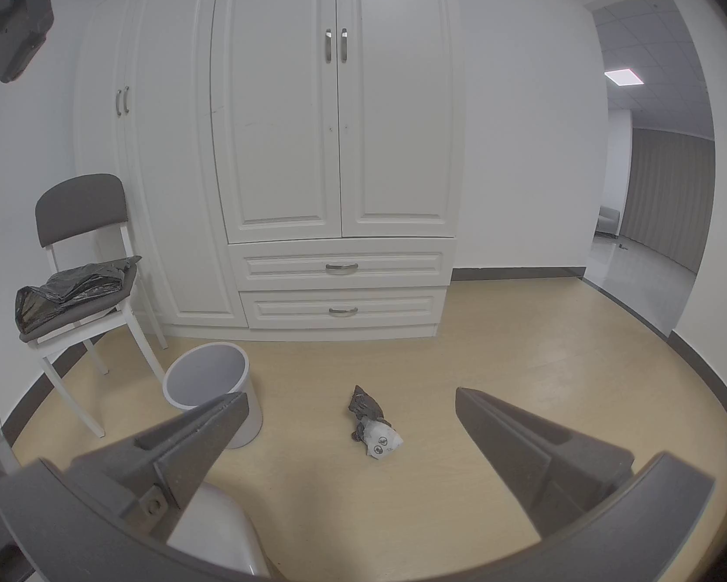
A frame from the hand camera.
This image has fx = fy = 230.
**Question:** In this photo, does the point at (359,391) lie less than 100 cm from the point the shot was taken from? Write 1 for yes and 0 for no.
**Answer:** 1

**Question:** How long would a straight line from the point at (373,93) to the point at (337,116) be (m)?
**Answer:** About 0.127 m.

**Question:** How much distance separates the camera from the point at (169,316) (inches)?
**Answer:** Estimated at 32.1 in.

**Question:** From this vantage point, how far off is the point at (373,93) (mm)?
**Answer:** Approximately 520 mm.

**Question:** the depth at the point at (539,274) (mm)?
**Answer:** Roughly 1552 mm.

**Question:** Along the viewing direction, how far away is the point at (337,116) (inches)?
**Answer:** Roughly 21.5 in from the viewpoint.

